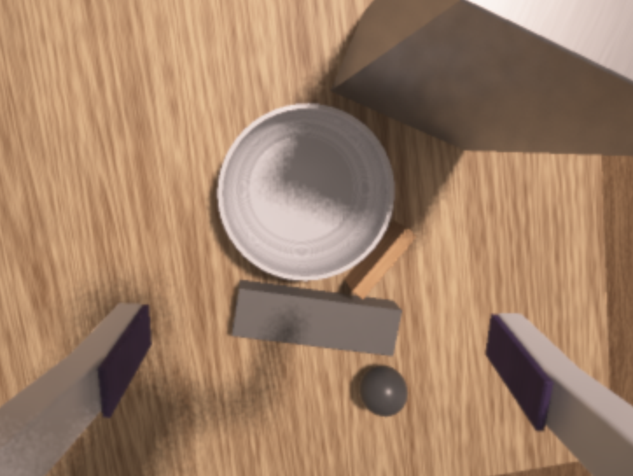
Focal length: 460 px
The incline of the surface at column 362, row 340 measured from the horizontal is 0 deg.
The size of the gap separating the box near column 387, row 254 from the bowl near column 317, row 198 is 0.015 meters.
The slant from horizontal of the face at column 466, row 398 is 0 deg.
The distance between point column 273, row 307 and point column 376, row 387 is 0.105 meters.
